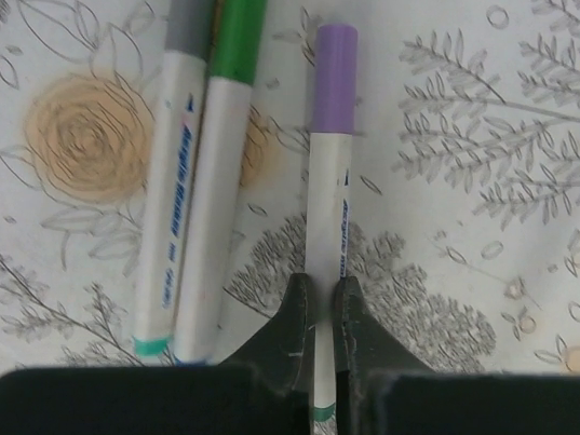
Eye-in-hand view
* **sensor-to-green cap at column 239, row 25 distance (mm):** 133
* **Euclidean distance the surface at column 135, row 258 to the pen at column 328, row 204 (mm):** 66
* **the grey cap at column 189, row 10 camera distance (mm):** 137
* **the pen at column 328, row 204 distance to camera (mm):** 136
